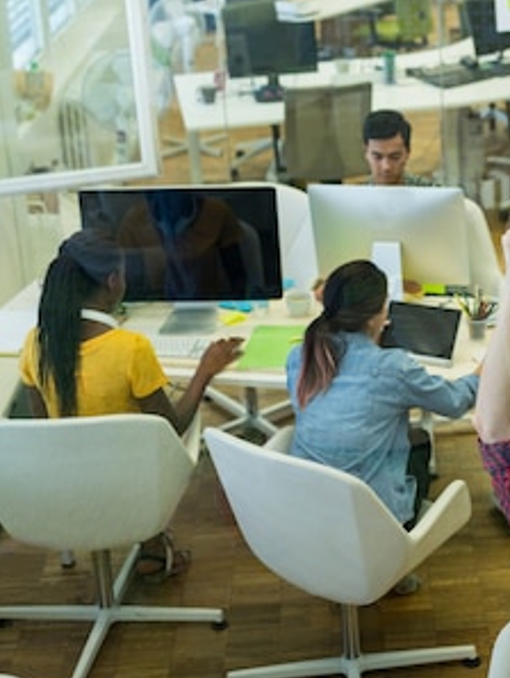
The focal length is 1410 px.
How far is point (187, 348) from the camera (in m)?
4.14
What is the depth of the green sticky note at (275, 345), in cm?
409.8
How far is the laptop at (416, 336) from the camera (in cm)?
403.5
